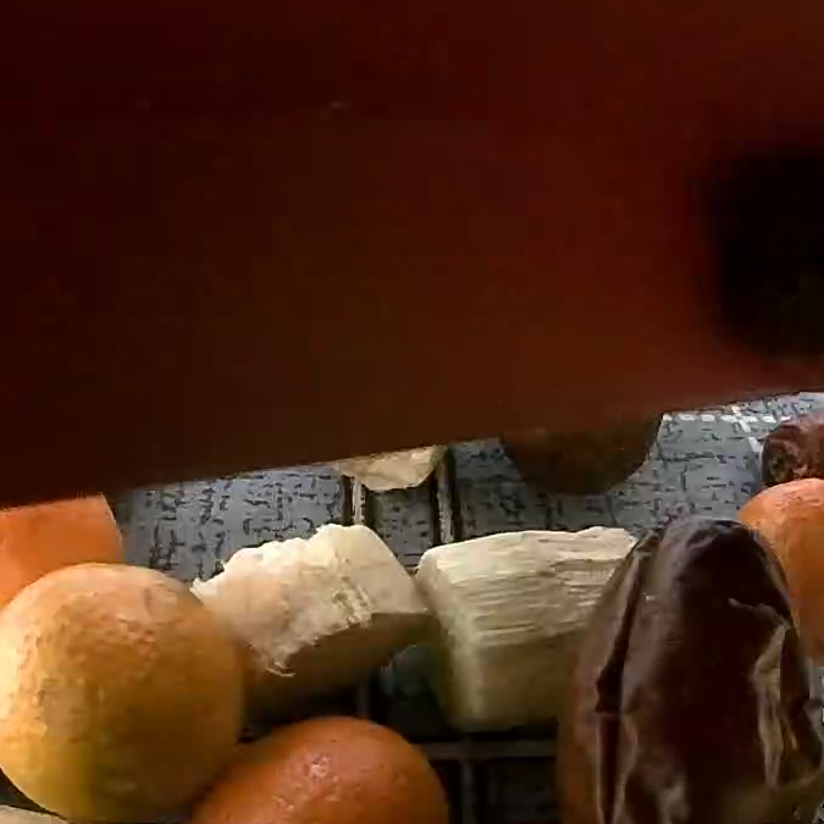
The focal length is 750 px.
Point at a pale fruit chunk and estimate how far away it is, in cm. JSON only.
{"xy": [320, 609], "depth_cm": 9.4}
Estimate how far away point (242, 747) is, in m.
0.086
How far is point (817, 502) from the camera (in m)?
0.103
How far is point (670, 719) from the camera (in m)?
0.066
